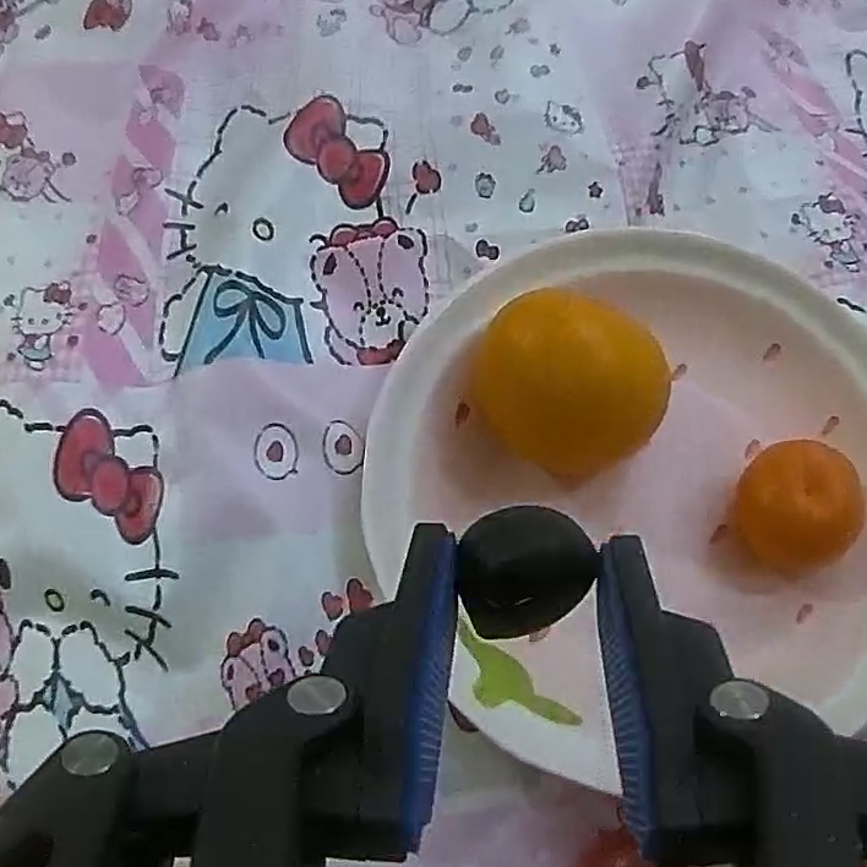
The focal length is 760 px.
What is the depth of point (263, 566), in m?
0.216
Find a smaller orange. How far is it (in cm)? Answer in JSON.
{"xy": [801, 499], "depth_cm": 22.8}
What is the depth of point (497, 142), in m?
0.298
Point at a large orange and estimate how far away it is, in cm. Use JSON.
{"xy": [570, 377], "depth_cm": 22.3}
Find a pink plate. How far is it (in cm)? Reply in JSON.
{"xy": [767, 360], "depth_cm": 28.0}
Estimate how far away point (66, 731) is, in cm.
18.2
